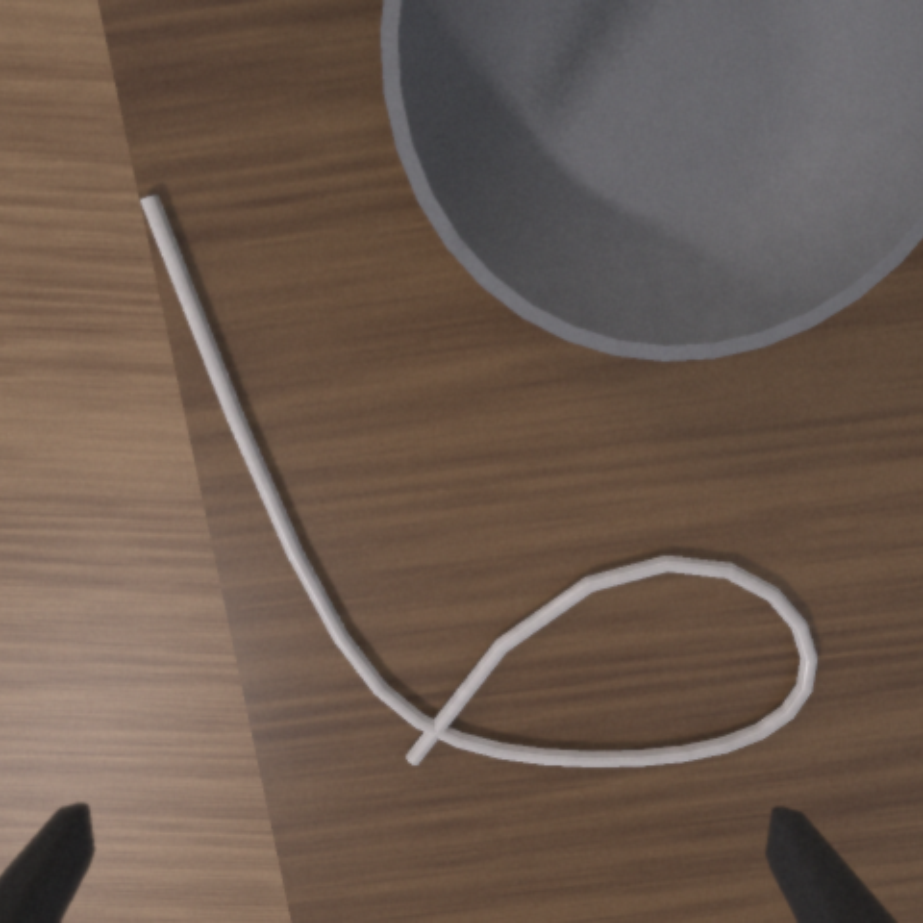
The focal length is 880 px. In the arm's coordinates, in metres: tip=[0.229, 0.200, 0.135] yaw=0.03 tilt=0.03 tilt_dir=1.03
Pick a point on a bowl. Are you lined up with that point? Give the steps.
Bowl: pixel (687, 152)
Going straight down, the gripper lands at: (421, 510)
Offset right in the picture ≈ 0.055 m
Offset up in the picture ≈ 0.080 m
Picture right, in the arm's axes = (cos(yaw), sin(yaw)) = (cos(0.03), sin(0.03)) = (1.000, 0.030)
Picture up, in the arm's axes = (-sin(yaw), cos(yaw)) = (-0.030, 1.000)
Move = offset right * picture right + offset up * picture up = 0.055 * (1.000, 0.030) + 0.080 * (-0.030, 1.000) = (0.053, 0.082) m
New position = tip + move = (0.229, 0.200) + (0.053, 0.082) = (0.282, 0.282) m
Distance to move = sqrt(0.053^2 + 0.082^2) = 0.098 m
Lined up (within 0.02 m)? 0.098 >= 0.02, so no
